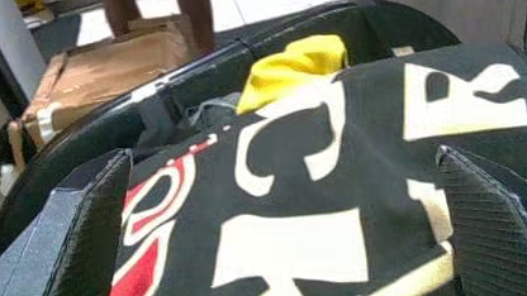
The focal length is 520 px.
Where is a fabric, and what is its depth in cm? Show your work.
Position in the image: (311, 58)
Endpoints: (244, 90), (342, 44)
Size in pixels = √((342 − 244)² + (90 − 44)²) = 108 px
True size ≈ 6.8 cm
Distance = focal length × true size ÷ size in pixels = 520 × 6.8 ÷ 108 = 32.7 cm
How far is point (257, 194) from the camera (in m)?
0.155
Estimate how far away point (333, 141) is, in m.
0.156
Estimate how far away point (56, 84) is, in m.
0.981
